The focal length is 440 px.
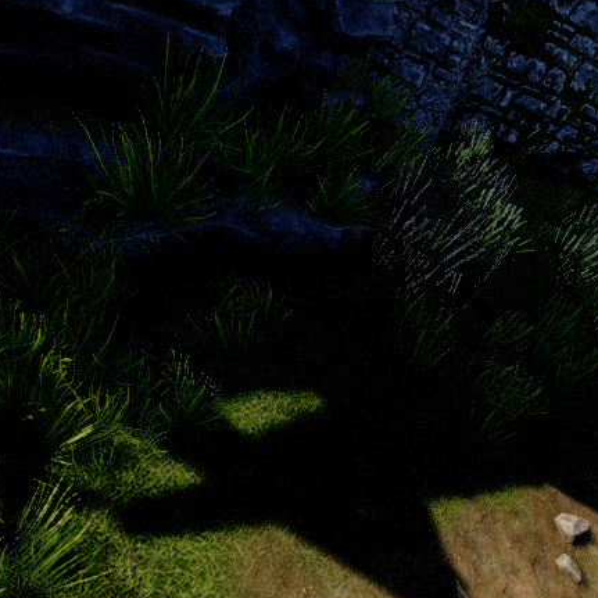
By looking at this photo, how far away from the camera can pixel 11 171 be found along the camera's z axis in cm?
381

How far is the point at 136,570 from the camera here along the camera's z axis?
281 centimetres

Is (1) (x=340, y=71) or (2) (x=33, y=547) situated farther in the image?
(1) (x=340, y=71)

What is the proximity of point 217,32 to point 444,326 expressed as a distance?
146 inches

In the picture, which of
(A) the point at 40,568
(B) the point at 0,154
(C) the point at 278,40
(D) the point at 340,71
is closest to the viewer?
(A) the point at 40,568

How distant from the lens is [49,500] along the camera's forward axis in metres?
2.65

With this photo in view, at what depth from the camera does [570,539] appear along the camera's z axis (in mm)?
4006

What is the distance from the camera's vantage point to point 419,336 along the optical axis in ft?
16.7

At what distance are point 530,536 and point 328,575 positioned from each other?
6.85 feet

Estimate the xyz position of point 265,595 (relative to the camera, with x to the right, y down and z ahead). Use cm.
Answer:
(-21, 195, 295)

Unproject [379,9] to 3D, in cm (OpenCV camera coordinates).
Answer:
(110, -387, 586)

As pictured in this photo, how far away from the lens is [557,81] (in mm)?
11371

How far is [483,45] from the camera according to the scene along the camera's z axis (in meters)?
10.3

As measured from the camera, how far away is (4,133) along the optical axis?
3.59m

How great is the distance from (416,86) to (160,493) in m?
8.84

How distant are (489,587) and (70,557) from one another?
3086 millimetres

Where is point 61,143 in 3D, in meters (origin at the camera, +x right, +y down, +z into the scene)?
(-1.94, -1.28, 3.80)

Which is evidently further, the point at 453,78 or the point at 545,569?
the point at 453,78

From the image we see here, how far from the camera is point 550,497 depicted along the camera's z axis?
14.2ft

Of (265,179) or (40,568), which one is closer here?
(40,568)

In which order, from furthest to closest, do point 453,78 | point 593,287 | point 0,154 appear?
point 453,78, point 593,287, point 0,154

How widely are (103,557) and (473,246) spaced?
6.97 meters

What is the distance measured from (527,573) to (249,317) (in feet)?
10.9
